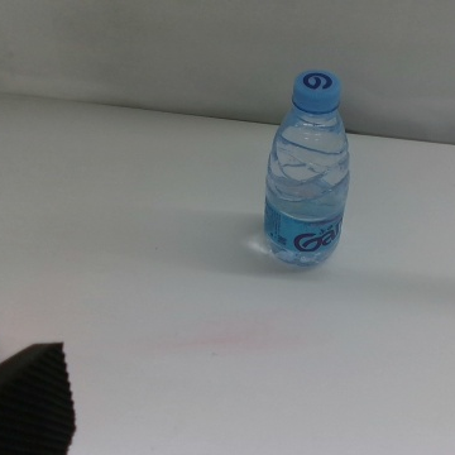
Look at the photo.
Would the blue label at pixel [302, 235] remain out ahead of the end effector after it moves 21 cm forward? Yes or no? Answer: yes
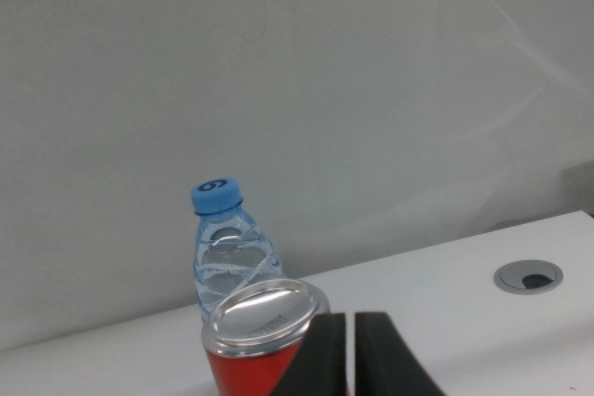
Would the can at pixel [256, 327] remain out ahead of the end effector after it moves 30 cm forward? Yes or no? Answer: no
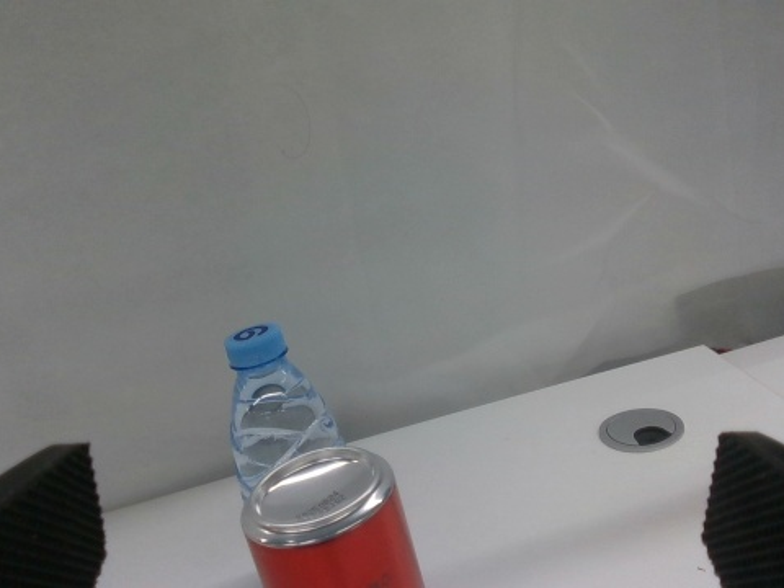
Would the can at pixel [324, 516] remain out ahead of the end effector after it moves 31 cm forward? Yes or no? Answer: no
